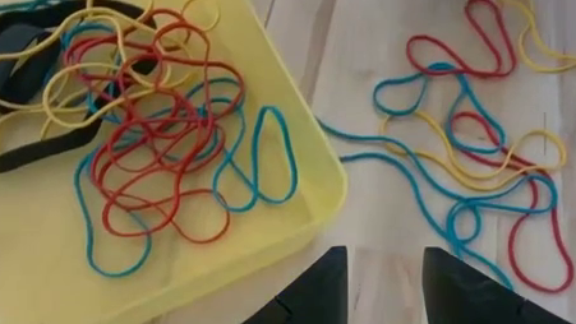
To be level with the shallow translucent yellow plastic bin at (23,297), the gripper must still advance 0.08 m.
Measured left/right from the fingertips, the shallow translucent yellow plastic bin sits 0.18 m left.
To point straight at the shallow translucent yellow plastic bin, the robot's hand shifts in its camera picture down.
